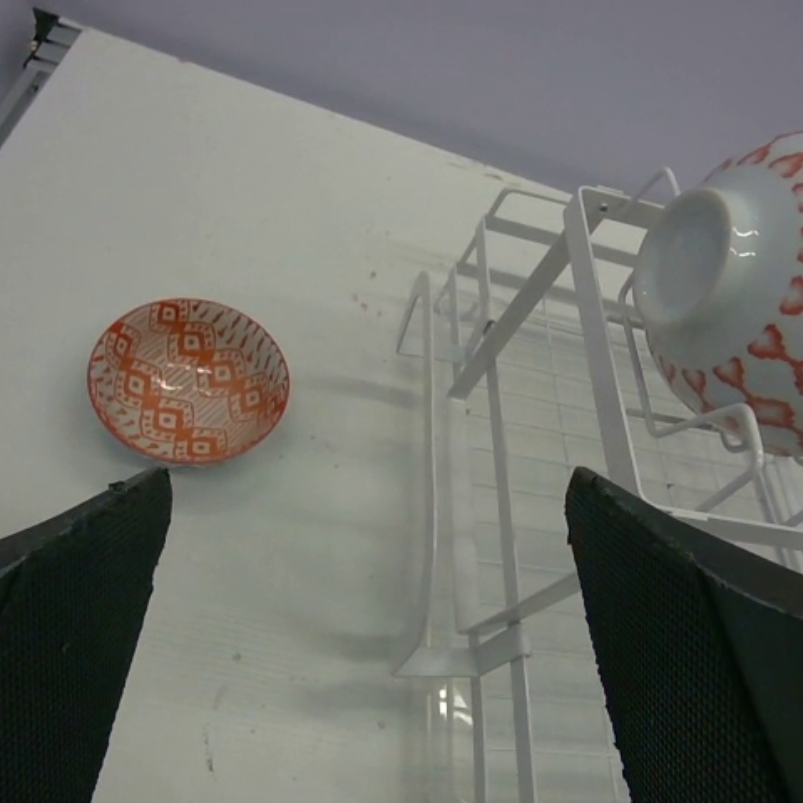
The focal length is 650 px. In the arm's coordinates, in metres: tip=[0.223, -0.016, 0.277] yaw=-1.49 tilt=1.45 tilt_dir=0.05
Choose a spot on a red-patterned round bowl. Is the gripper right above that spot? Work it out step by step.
Red-patterned round bowl: pixel (188, 375)
Where the gripper would land: (235, 714)
Gap right in the picture ≈ -0.061 m
Gap up in the picture ≈ 0.203 m
Picture right, in the arm's axes = (cos(yaw), sin(yaw)) = (cos(-1.49), sin(-1.49)) = (0.081, -0.997)
Picture up, in the arm's axes = (-sin(yaw), cos(yaw)) = (0.997, 0.081)
Move = gap right × picture right + gap up × picture up = -0.061 × (0.081, -0.997) + 0.203 × (0.997, 0.081) = (0.197, 0.077) m
New position = tip + move = (0.223, -0.016) + (0.197, 0.077) = (0.420, 0.061) m
Length of the move = √(0.197² + 0.077²) = 0.212 m
Lined up (within 0.02 m)? 0.212 ≥ 0.02, so no
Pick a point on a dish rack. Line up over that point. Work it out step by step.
Dish rack: pixel (541, 383)
Where the gripper would land: (235, 714)
Gap right in the picture ≈ 0.217 m
Gap up in the picture ≈ 0.265 m
Picture right, in the arm's axes = (cos(yaw), sin(yaw)) = (cos(-1.49), sin(-1.49)) = (0.081, -0.997)
Picture up, in the arm's axes = (-sin(yaw), cos(yaw)) = (0.997, 0.081)
Move = gap right × picture right + gap up × picture up = 0.217 × (0.081, -0.997) + 0.265 × (0.997, 0.081) = (0.282, -0.195) m
New position = tip + move = (0.223, -0.016) + (0.282, -0.195) = (0.505, -0.211) m
Length of the move = √(0.282² + (-0.195)²) = 0.343 m
Lined up before the move (within 0.02 m)? 0.343 ≥ 0.02, so no
